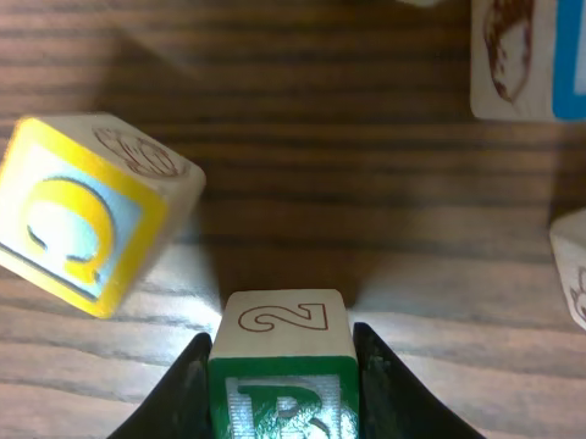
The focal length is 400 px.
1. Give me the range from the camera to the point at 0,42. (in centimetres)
Approx. 9.0 cm
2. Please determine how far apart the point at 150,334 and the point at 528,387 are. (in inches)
Approx. 4.2 in
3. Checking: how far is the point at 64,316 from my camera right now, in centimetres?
Approx. 10.9 cm
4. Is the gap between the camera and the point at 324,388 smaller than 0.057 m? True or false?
False
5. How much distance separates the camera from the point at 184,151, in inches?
Approx. 3.8 in
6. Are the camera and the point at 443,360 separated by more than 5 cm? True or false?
True
